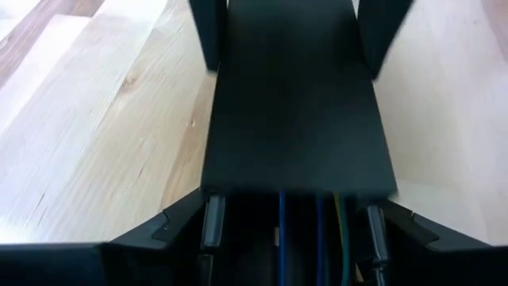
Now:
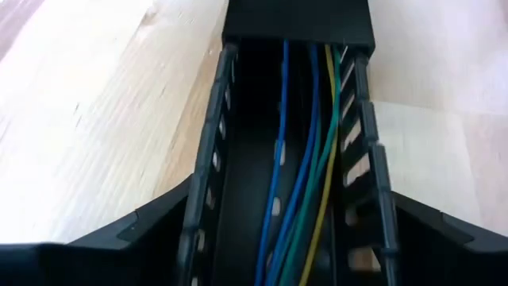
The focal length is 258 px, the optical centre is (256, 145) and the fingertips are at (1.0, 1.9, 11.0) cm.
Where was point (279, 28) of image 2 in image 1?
[273, 176]
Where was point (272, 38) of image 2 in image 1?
[265, 193]
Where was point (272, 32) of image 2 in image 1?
[264, 180]
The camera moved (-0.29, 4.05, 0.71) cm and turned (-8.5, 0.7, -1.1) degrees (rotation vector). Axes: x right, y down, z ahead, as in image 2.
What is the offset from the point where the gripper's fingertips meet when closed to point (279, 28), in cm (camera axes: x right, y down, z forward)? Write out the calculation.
Match in image 1: (273, 176)
Lens distortion: small
Corrected for the turn = (273, 176) rotated by (8.5, -0.7, 1.1) degrees = (269, 138)
Disparity in y = 138 - 28 = 110 px
Pixels from centre = 138 - 145 = -7 px
Depth = (focal length * move down - pixels from centre * move ahead) / disparity = (258 * 4.05 - (-7) * 0.71) / 110 = (1044.9 - (-4.97)) / 110 = 1049.87 / 110 = 9.5 cm
Right of the camera = (x - centre x) * depth / focal length = (279 - 256) * 9.5 / 258 = 0.8 cm
Down from the camera = (y - centre y) * depth / focal length = (28 - 145) * 9.5 / 258 = -4.3 cm
Offset = (right, down, depth) - fingertips = (0.8, -4.3, 9.5) - (1.0, 1.9, 11.0) = (-0.2, -6.2, -1.5) cm
Between the fingers? no
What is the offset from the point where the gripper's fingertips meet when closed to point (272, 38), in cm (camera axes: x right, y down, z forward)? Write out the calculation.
Match in image 1: (265, 193)
Lens distortion: small
Corrected for the turn = (265, 193) rotated by (8.5, -0.7, 1.1) degrees = (261, 154)
Disparity in y = 154 - 38 = 116 px
Pixels from centre = 154 - 145 = 9 px
Depth = (focal length * move down - pixels from centre * move ahead) / disparity = (258 * 4.05 - 9 * 0.71) / 116 = (1044.9 - 6.39) / 116 = 1038.51 / 116 = 9.0 cm
Right of the camera = (x - centre x) * depth / focal length = (272 - 256) * 9.0 / 258 = 0.6 cm
Down from the camera = (y - centre y) * depth / focal length = (38 - 145) * 9.0 / 258 = -3.7 cm
Offset = (right, down, depth) - fingertips = (0.6, -3.7, 9.0) - (1.0, 1.9, 11.0) = (-0.4, -5.6, -2.0) cm
Between the fingers? no
